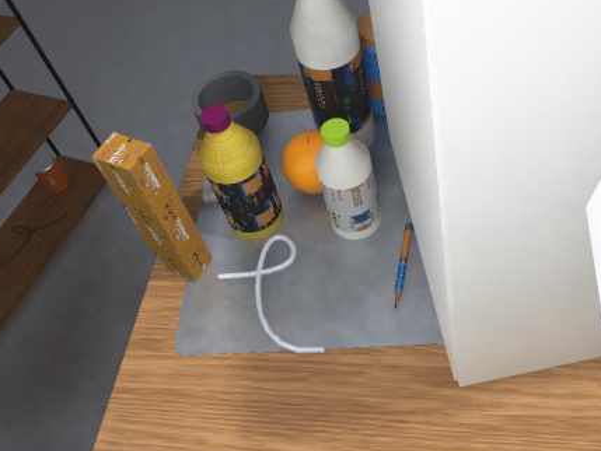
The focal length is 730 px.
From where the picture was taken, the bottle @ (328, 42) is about 79.6 centimeters away.
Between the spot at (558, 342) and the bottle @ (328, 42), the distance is 39.6 centimeters.
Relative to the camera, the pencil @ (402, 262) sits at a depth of 82.2 centimeters.
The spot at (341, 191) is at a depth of 79.2 centimeters.
